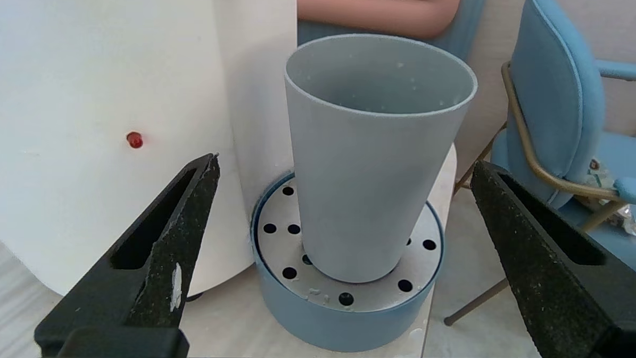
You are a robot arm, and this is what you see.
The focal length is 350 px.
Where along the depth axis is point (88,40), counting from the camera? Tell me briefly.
The distance between the lens and point (88,40) is 110 mm.
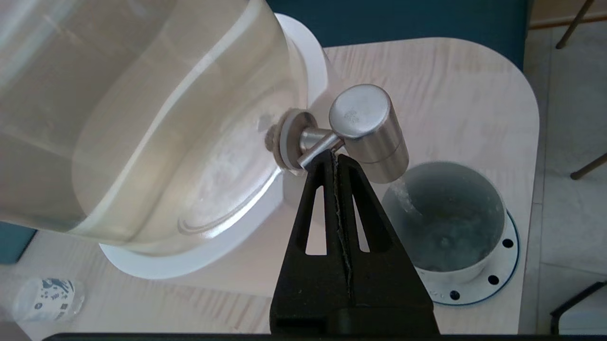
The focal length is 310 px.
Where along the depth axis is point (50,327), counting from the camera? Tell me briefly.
The distance between the lens and point (50,327) is 585 mm.
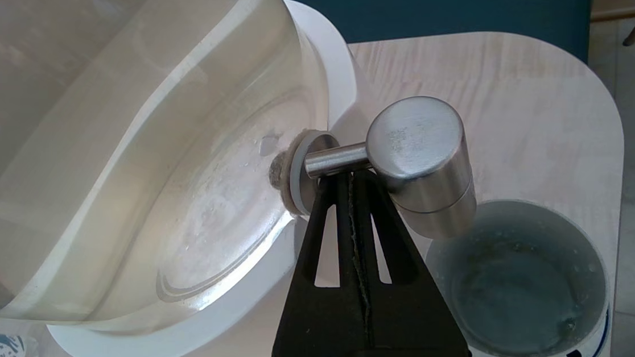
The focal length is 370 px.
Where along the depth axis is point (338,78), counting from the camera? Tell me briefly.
The distance between the lens and point (338,78) is 161 mm.
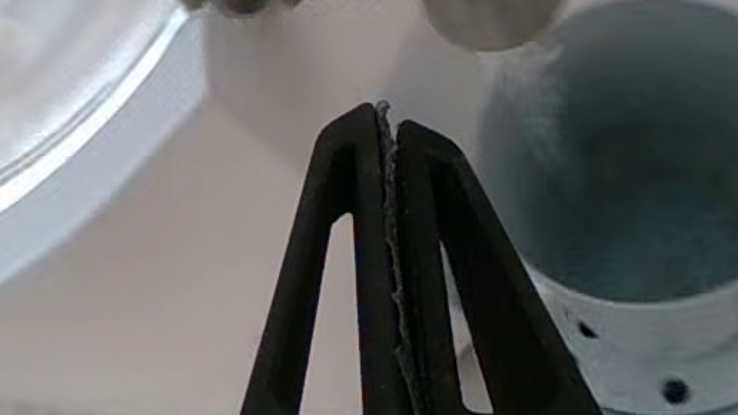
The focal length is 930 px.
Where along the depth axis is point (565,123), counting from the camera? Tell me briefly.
The distance between the lens and point (565,123) is 248 mm.
